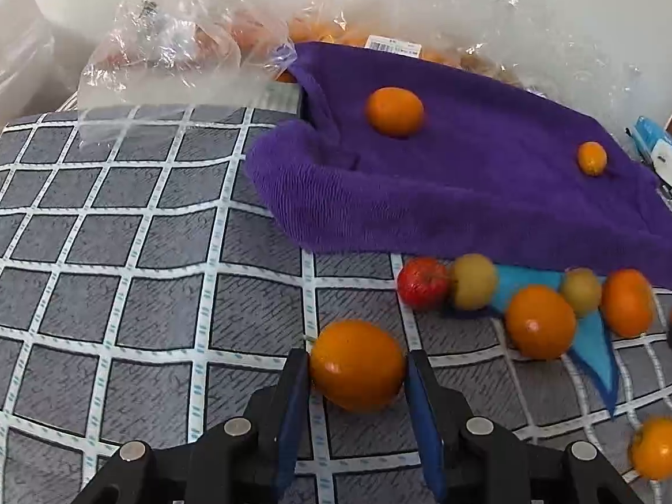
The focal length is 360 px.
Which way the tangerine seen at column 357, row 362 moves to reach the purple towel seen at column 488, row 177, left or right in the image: right.
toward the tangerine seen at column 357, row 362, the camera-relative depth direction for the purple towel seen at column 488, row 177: closer
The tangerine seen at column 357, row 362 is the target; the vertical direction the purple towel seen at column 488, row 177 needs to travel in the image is down.
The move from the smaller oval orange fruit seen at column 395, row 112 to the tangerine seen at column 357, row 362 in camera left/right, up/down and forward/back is 3 cm left, 13 cm down and 11 cm back.
